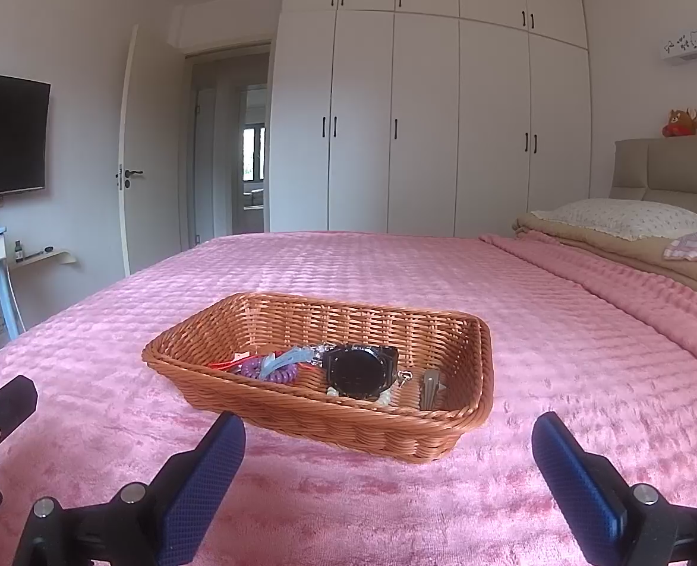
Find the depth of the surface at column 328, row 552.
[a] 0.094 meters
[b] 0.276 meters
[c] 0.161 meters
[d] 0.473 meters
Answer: c
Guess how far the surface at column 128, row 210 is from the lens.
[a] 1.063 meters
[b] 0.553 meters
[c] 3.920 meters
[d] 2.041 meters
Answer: d
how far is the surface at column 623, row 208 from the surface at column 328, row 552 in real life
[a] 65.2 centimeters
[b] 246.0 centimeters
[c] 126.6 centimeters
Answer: c
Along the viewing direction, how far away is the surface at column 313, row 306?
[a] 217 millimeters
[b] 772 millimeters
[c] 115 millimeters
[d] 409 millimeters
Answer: d
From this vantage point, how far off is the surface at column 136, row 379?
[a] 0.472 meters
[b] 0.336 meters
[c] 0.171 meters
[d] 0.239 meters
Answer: b
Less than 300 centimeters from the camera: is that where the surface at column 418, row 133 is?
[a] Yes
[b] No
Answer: a
